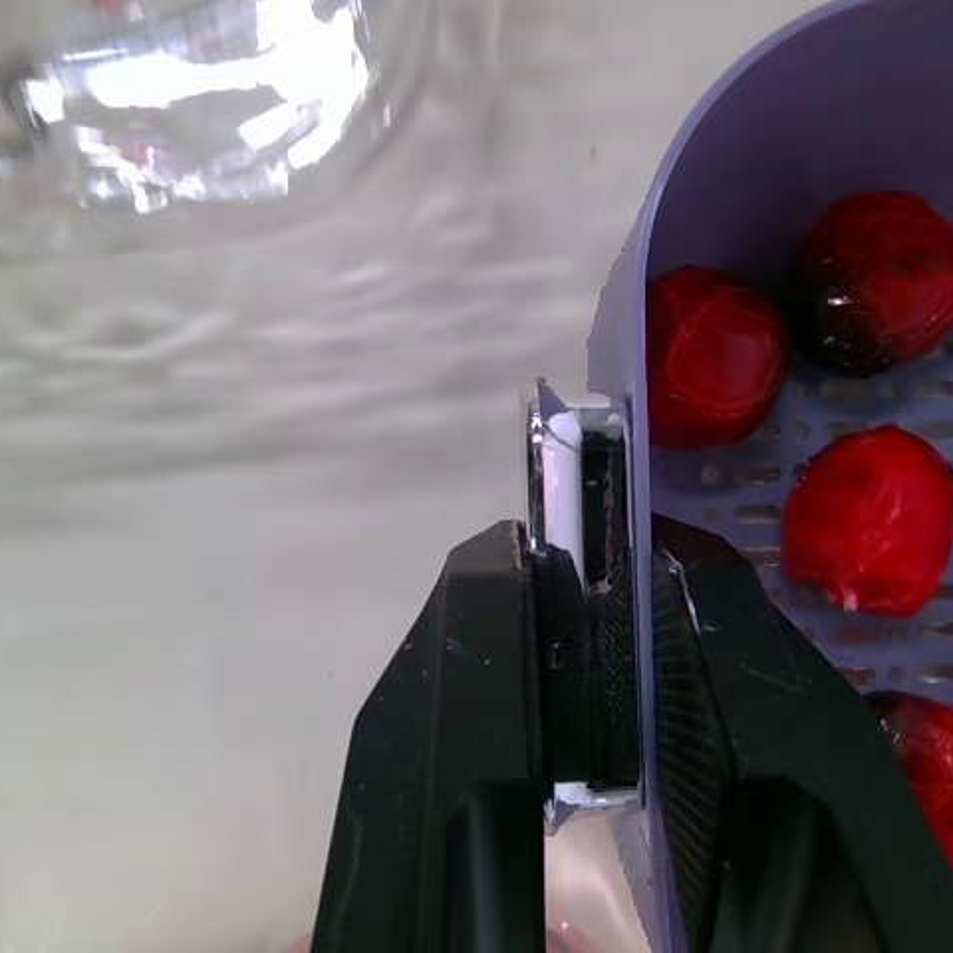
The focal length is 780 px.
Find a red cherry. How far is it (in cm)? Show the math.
Pixel: (874, 505)
Endpoints: (834, 600), (915, 437)
Size in pixels = sqrt((915 - 834)^2 + (600 - 437)^2) = 182 px
Real size: about 2.7 cm
Distance from the camera = focal length * real size / size in pixels = 780 * 2.7 / 182 = 11.6 cm
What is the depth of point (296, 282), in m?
0.138
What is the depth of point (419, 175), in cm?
13.6
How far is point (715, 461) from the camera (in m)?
0.129
